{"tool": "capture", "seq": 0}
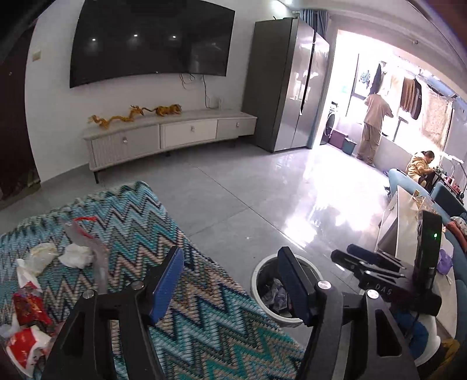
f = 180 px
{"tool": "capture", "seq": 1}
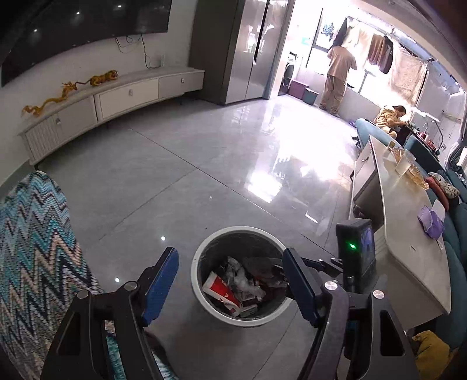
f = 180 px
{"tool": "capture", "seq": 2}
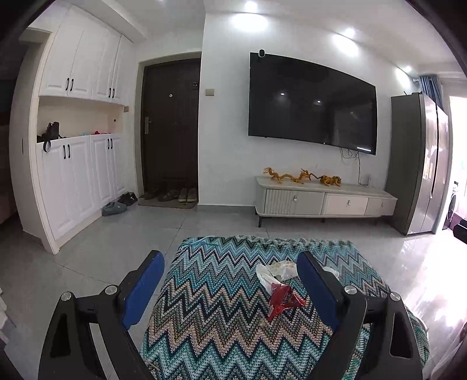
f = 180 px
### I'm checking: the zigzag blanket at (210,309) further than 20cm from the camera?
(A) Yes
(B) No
(A)

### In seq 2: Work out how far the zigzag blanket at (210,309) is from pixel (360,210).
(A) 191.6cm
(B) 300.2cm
(A)

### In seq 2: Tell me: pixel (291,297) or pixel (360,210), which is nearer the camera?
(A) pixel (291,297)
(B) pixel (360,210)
(A)

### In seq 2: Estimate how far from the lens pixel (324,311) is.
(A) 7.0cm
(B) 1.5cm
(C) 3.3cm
(A)

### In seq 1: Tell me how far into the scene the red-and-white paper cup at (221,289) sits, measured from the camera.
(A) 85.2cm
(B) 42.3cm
(B)

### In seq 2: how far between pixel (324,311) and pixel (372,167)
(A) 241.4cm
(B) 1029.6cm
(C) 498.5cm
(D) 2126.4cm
(A)

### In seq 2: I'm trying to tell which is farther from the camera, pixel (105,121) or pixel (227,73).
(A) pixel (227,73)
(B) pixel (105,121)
(B)

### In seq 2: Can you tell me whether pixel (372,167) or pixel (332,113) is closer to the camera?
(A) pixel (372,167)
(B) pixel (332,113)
(B)

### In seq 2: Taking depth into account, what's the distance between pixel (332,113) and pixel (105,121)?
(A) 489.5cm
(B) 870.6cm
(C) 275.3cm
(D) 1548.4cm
(C)

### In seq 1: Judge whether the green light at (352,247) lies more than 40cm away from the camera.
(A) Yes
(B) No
(B)

